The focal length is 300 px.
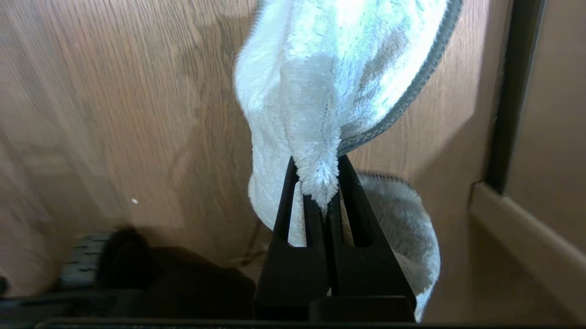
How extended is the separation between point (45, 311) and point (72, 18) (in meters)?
0.374

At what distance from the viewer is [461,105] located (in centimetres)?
44.5

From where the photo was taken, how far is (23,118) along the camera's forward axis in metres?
0.446

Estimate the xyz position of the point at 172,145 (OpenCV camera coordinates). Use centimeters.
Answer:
(-18.9, -2.5, 46.6)

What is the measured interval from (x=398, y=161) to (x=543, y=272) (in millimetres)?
234

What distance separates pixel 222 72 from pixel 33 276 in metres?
0.559

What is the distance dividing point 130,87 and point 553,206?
0.587 metres

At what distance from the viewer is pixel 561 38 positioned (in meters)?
0.320

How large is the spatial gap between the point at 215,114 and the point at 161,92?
0.272ft

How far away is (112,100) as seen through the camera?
1.433 feet

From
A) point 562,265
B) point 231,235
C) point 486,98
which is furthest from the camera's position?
point 231,235

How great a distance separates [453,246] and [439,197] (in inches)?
4.56

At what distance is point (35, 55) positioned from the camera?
0.411 meters

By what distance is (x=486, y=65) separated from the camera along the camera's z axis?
0.422m

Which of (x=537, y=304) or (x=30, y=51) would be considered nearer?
(x=30, y=51)

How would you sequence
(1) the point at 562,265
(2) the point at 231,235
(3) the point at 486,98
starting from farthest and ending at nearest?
(2) the point at 231,235
(3) the point at 486,98
(1) the point at 562,265

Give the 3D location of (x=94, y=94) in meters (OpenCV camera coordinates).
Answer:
(-0.293, -0.099, 0.433)

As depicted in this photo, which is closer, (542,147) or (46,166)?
(542,147)

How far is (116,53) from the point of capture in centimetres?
41.1

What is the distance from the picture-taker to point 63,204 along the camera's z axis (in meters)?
0.506

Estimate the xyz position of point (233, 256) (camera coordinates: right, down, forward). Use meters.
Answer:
(-0.110, 0.179, 0.551)

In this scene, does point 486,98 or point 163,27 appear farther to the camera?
point 486,98

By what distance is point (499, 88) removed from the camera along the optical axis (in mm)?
431
